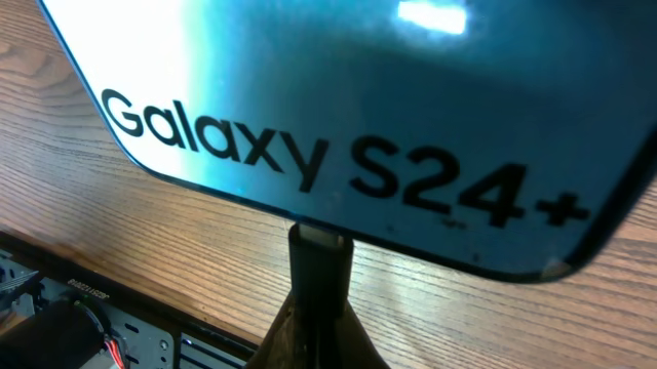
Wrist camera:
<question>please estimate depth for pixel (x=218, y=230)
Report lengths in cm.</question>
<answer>27.3</answer>
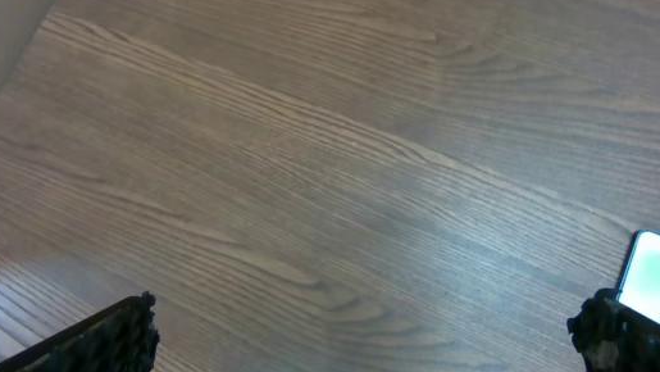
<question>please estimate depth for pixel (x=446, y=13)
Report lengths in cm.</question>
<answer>44.1</answer>
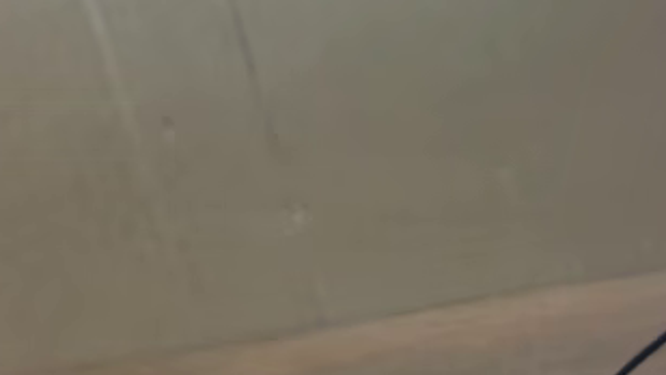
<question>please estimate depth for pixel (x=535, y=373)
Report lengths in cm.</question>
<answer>52.7</answer>
